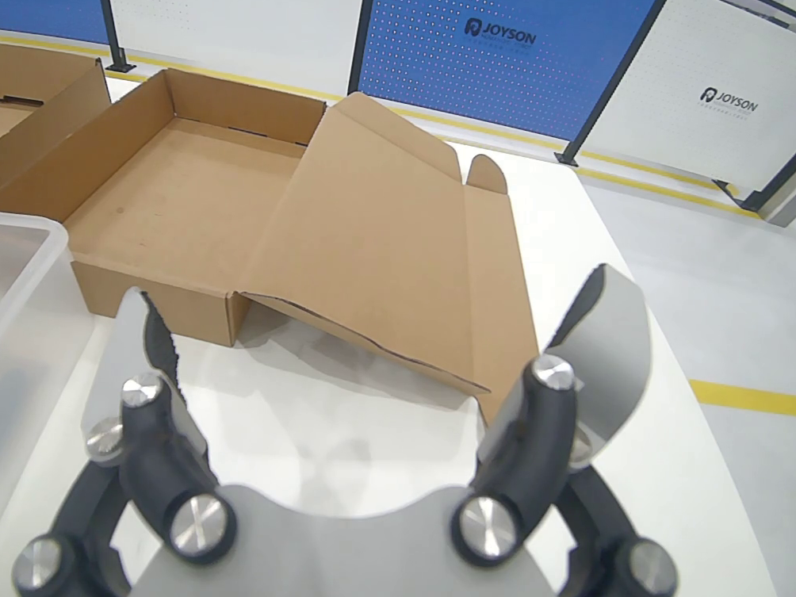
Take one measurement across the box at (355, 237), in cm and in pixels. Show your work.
Physical size ≈ 48.4 cm
Endpoints: (47, 153), (525, 284)
Size in pixels = √((525 − 47)² + (284 − 153)²) = 496 px
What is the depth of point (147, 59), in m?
2.408
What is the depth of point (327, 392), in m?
0.292
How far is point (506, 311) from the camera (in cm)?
37.3
